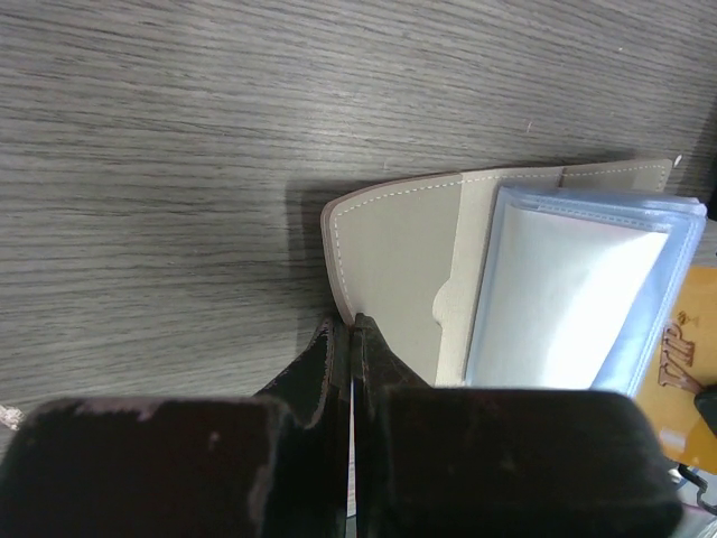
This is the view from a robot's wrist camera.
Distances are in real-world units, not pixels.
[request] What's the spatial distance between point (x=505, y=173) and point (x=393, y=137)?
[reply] It's about 5 centimeters.
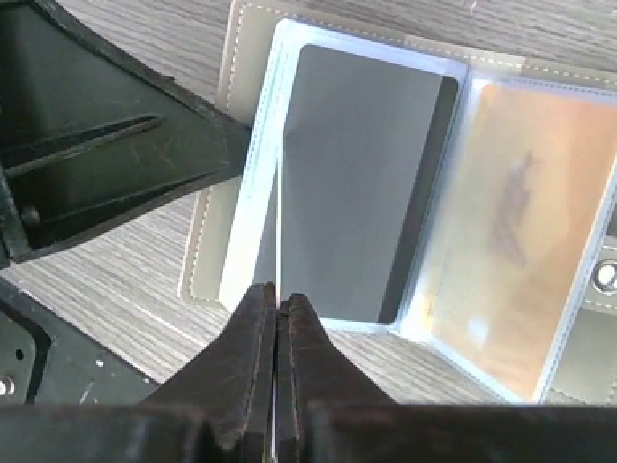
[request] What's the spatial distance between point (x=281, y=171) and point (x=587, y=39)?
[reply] It's about 10 centimeters.
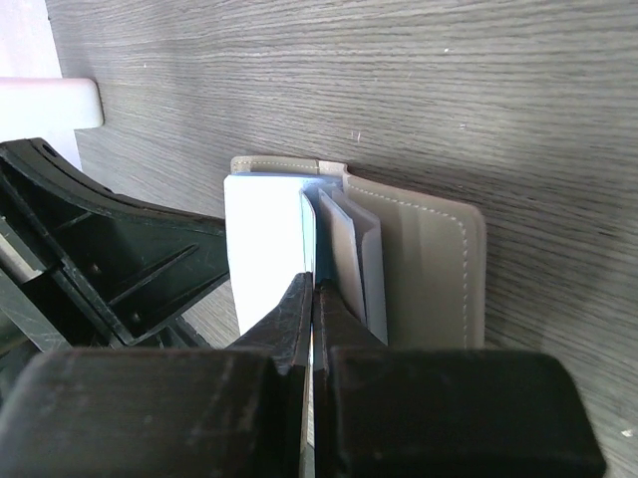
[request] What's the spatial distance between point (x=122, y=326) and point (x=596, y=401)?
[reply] It's about 18 centimeters.
